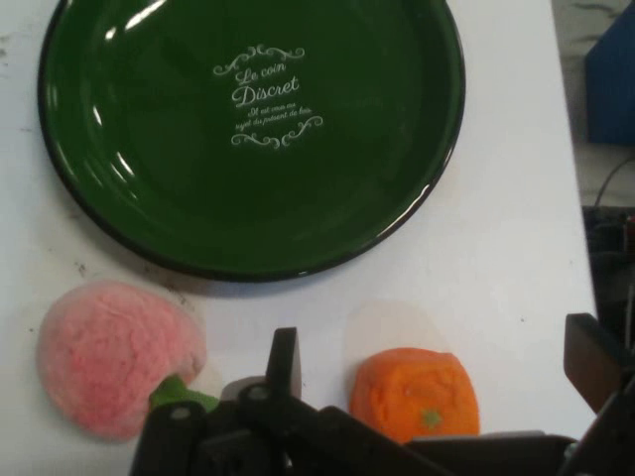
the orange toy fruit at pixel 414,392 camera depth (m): 0.27
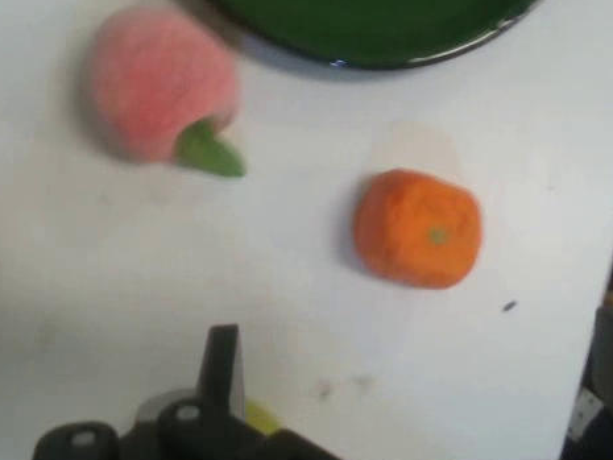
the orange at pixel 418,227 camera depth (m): 0.36
